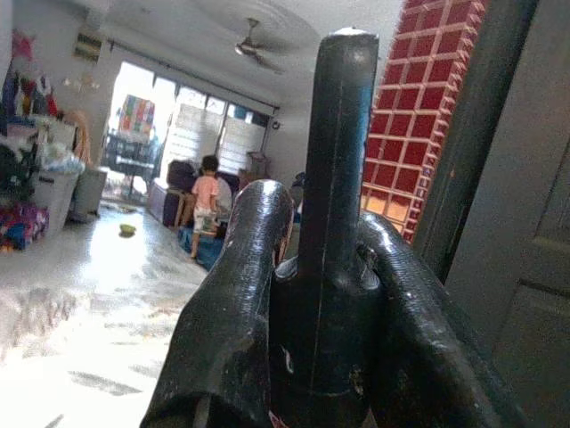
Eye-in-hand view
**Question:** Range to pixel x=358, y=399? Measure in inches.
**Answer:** 2.7

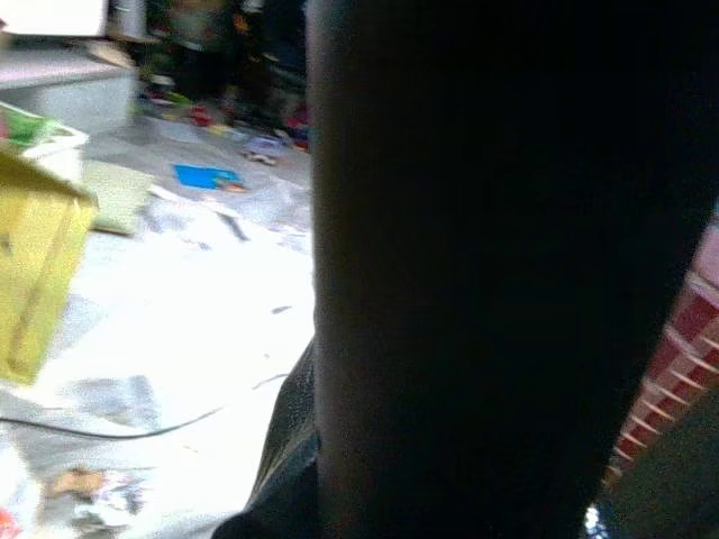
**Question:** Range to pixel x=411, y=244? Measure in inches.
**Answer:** 2.4

